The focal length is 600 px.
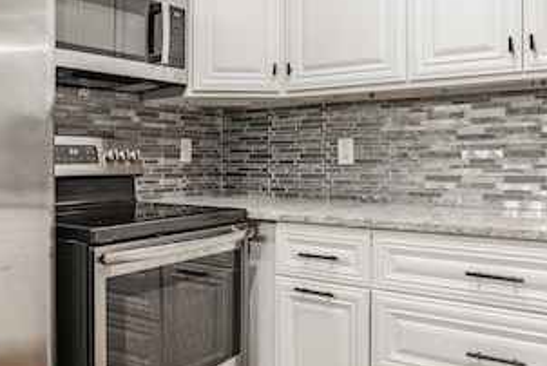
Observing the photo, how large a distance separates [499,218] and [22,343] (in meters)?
1.51

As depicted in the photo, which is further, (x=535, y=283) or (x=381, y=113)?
(x=381, y=113)

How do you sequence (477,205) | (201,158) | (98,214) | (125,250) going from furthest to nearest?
(201,158) → (477,205) → (98,214) → (125,250)

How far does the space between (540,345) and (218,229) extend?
40.3 inches

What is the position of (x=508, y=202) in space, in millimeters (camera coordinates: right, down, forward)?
(878, 70, 2417)

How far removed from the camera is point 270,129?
9.95 feet

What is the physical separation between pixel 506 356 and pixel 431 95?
1.10 metres

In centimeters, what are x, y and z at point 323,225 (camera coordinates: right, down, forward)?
(17, 15, 215)

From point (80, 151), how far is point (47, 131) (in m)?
0.68

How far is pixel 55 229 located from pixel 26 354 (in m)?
0.33

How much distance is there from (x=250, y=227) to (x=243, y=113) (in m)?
0.93

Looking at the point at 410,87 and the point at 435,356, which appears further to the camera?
the point at 410,87

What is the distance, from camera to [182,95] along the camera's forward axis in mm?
2491

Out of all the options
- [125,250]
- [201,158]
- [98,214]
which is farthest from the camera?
[201,158]

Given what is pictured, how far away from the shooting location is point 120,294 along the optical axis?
5.62 feet

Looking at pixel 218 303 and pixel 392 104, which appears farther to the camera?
pixel 392 104

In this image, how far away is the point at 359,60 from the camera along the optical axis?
7.94ft

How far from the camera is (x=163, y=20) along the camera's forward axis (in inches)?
89.2

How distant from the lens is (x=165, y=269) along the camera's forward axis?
1883 millimetres

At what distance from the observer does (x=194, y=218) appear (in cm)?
199

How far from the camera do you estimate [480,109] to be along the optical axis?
2473 mm

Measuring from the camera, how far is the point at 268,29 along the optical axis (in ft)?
8.46

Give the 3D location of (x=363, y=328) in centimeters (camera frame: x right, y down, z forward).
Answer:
(29, 49, 208)
